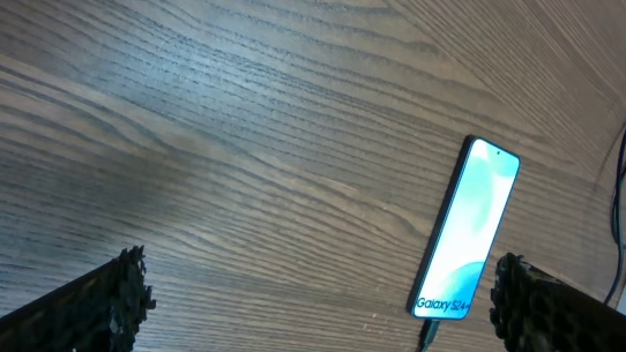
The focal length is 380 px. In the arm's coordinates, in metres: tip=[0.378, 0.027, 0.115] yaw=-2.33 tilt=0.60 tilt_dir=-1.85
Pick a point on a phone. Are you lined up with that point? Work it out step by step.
Phone: pixel (486, 171)
Where the gripper would land, going straight down: (199, 169)
Gap right in the image ≈ 0.231 m
Gap up in the image ≈ -0.029 m
Image right, in the arm's axes = (cos(yaw), sin(yaw)) = (cos(-2.33), sin(-2.33)) = (-0.688, -0.725)
Image up, in the arm's axes = (-sin(yaw), cos(yaw)) = (0.725, -0.688)
Move = gap right × image right + gap up × image up = 0.231 × (-0.688, -0.725) + (-0.029) × (0.725, -0.688) = (-0.180, -0.148) m
Goal = tip + move = (0.378, 0.027) + (-0.180, -0.148) = (0.198, -0.121) m
Distance to move = √((-0.180)² + (-0.148)²) = 0.233 m
Lined up (within 0.02 m)? 0.233 ≥ 0.02, so no
